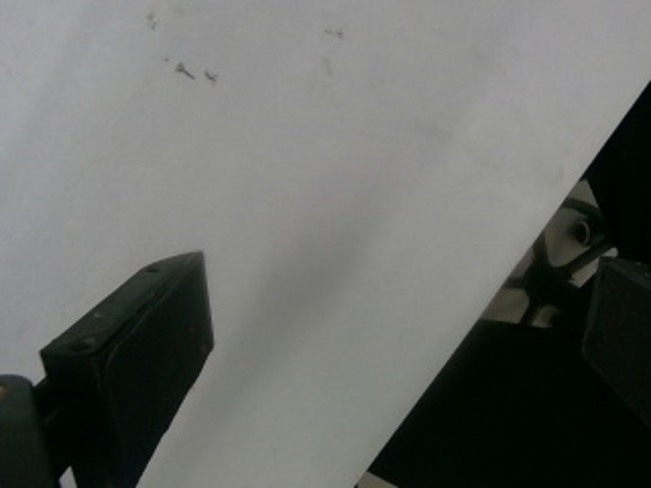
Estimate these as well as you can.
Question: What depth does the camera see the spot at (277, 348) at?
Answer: 21.8 centimetres

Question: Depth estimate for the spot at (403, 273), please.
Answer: 21.6 centimetres

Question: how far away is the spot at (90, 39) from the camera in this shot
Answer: 18.4 centimetres

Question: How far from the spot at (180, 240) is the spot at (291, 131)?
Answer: 7.0 centimetres

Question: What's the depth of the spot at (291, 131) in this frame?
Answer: 19.8 centimetres

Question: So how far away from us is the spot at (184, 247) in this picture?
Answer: 20.4 centimetres

